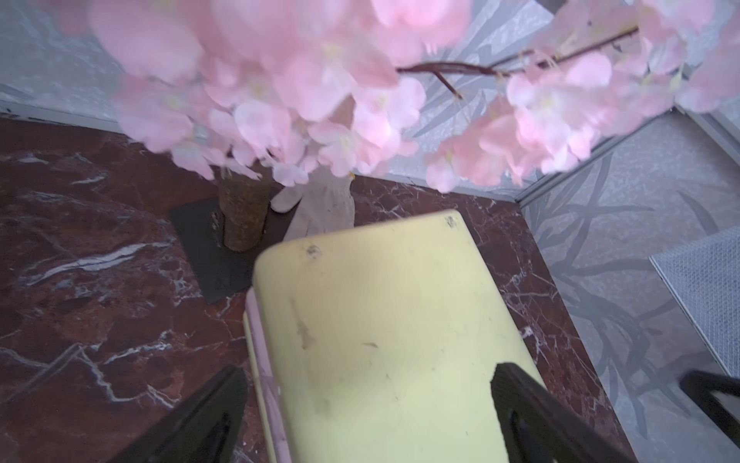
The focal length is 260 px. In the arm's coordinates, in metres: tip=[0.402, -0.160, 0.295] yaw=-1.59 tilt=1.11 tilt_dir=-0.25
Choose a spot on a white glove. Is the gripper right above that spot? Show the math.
White glove: at (325, 214)
Going straight down, the gripper lands at: (323, 389)
Gap right in the image ≈ 0.041 m
Gap up in the image ≈ 0.267 m
Image right, in the arm's axes = (cos(yaw), sin(yaw)) = (cos(-1.59), sin(-1.59)) = (-0.019, -1.000)
Image up, in the arm's axes = (-sin(yaw), cos(yaw)) = (1.000, -0.019)
Move = gap right · image right + gap up · image up = 0.041 · (-0.019, -1.000) + 0.267 · (1.000, -0.019) = (0.266, -0.046) m
New position = tip + move = (0.402, -0.160) + (0.266, -0.046) = (0.668, -0.206) m
Length of the move = √(0.266² + (-0.046)²) = 0.270 m
Lined up (within 0.02 m)? 0.270 ≥ 0.02, so no
